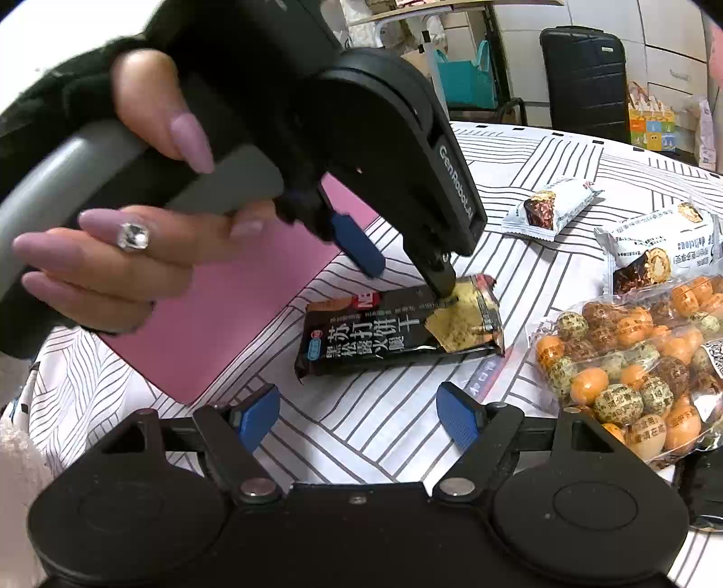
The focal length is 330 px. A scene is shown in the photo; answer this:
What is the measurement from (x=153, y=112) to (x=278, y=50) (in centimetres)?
3.8

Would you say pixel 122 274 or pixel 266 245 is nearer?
pixel 122 274

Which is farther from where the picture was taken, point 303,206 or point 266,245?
point 266,245

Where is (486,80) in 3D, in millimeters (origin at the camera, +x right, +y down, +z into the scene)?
(556, -1010, 1126)

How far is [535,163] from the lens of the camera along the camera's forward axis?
287 millimetres

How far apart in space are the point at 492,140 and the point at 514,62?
51.34 inches

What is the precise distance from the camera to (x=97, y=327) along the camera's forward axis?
0.295ft

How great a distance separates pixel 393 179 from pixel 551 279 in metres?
0.136

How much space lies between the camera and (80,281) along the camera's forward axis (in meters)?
0.076

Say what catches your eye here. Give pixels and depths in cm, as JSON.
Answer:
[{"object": "black soda-cracker packet", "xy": [398, 330], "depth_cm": 18.1}]

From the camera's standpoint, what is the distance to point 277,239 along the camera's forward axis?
0.223 meters

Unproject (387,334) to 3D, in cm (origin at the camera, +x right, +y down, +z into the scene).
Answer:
(1.6, 1.1, 18.2)

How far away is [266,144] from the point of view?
3.89 inches

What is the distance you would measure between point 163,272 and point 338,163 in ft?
0.232

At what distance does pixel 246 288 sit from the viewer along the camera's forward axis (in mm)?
218

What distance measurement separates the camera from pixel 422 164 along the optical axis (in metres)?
0.096

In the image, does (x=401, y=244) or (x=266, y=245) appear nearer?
(x=266, y=245)

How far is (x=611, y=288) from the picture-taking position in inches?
6.05
